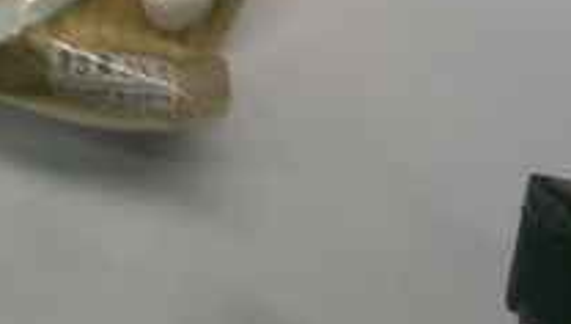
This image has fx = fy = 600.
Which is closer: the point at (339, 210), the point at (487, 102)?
The point at (339, 210).
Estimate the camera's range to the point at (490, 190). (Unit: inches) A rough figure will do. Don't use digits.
Seven inches.
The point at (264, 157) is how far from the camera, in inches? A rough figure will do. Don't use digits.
Seven inches.
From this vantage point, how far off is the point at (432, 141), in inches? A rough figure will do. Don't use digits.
Eight inches.
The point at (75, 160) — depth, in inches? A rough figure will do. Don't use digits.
Seven inches.
